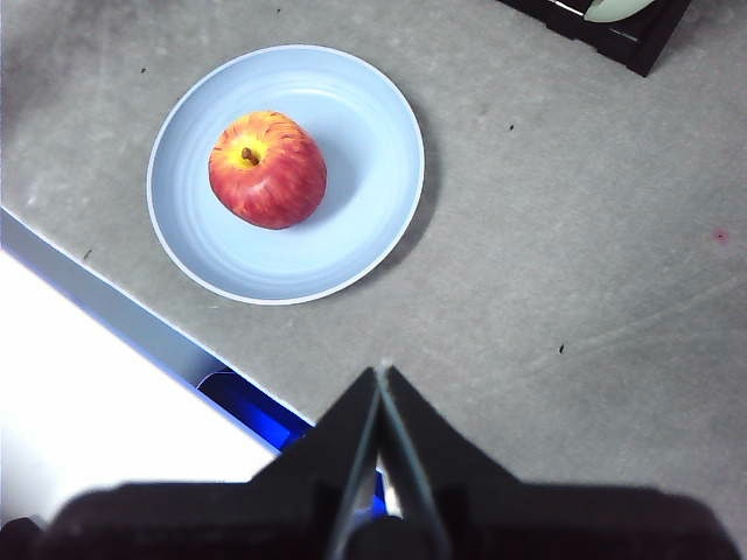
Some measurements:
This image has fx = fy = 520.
closest between the blue plate at (363, 198) and the red apple at (266, 169) - the red apple
the blue plate at (363, 198) - width - 194mm
the red apple at (266, 169)_width - 75mm
